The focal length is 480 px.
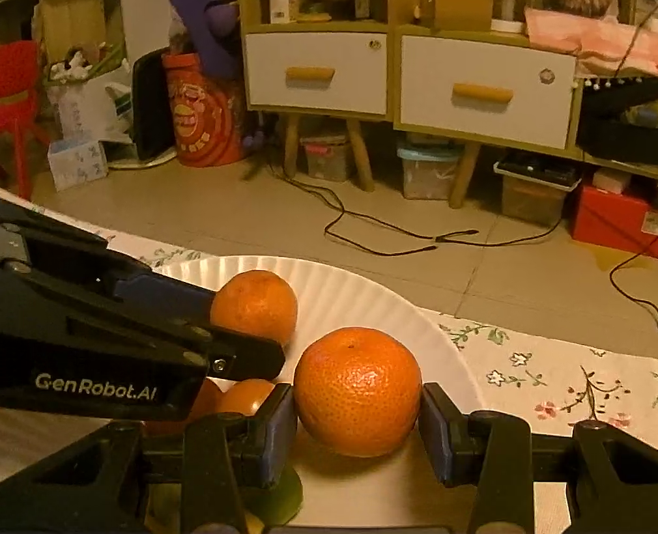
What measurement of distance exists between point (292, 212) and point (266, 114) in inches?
12.42

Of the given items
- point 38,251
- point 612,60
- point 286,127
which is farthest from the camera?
point 286,127

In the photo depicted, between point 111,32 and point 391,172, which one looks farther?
point 111,32

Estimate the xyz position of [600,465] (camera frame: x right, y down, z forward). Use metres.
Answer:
(0.045, 0.033, 0.067)

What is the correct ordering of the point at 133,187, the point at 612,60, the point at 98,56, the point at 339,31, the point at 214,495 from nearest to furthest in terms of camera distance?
the point at 214,495
the point at 612,60
the point at 339,31
the point at 133,187
the point at 98,56

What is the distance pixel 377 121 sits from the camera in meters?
1.05

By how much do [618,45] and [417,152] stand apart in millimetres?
508

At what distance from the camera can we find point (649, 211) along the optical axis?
0.84 m

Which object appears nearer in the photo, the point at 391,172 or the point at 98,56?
the point at 391,172

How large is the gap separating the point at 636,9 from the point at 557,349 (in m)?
1.07

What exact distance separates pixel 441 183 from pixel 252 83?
20.49 inches

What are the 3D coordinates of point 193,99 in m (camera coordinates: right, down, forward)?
(-0.384, -0.471, 1.277)

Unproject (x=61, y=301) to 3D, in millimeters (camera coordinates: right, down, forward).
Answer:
(-67, 8, 109)

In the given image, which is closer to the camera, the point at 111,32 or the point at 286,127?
the point at 286,127

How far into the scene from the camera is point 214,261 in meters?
0.24

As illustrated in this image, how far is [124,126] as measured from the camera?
58.05 inches

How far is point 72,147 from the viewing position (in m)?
1.32

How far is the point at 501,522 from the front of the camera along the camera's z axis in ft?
0.19

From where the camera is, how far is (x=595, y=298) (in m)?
0.79

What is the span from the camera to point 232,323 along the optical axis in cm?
18.7

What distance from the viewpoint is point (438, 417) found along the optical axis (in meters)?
0.11

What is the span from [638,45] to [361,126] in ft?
2.16

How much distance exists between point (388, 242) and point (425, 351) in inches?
31.75
